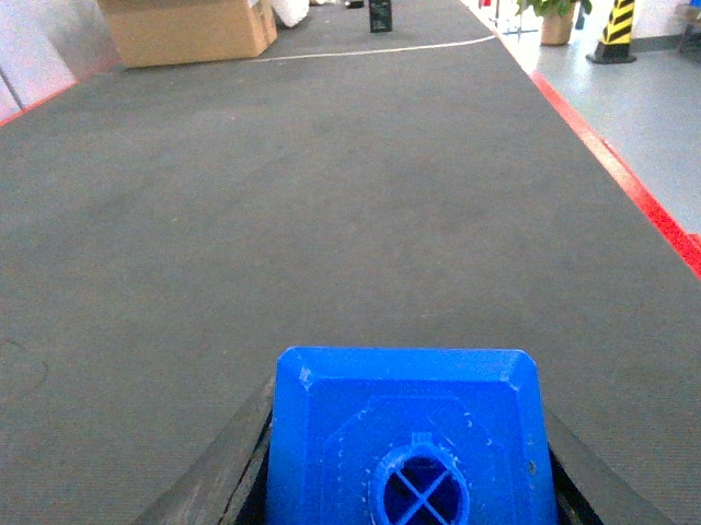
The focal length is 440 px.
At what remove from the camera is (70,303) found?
49.2cm

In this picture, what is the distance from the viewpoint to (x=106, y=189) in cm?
72.3

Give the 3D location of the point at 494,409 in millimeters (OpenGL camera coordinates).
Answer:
(21, -21, -68)

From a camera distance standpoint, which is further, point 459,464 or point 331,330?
point 331,330

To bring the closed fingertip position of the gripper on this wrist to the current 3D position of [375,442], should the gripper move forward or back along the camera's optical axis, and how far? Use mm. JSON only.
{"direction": "back", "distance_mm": 34}

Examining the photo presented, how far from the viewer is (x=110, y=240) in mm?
595

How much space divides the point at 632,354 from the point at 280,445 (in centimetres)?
38.6

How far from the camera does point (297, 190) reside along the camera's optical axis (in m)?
0.657

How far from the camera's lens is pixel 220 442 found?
7.3 cm

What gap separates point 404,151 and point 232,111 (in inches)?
18.19

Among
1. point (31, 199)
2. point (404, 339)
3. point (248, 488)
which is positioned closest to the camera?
point (248, 488)

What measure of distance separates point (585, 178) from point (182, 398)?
571 mm

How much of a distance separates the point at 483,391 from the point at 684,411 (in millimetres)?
347

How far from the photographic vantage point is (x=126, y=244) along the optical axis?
581mm

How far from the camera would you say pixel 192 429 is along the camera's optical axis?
1.145 ft

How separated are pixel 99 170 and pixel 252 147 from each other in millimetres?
276

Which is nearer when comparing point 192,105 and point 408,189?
point 408,189

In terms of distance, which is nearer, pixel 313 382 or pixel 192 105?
pixel 313 382

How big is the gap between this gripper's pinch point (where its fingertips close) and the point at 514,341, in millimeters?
318

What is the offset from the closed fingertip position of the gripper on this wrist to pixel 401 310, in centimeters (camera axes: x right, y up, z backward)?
(3.1, -1.3, -33.1)

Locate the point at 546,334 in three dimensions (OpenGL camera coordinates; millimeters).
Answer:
(165, -54, -393)

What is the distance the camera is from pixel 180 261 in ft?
1.756

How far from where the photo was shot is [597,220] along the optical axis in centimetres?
52.8

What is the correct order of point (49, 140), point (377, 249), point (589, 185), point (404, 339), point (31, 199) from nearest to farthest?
point (404, 339) < point (377, 249) < point (589, 185) < point (31, 199) < point (49, 140)

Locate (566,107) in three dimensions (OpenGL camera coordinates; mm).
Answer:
(376, 303, -802)

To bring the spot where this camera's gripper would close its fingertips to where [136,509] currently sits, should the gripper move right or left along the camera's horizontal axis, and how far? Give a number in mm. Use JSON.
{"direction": "left", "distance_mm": 162}

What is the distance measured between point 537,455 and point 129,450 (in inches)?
13.92
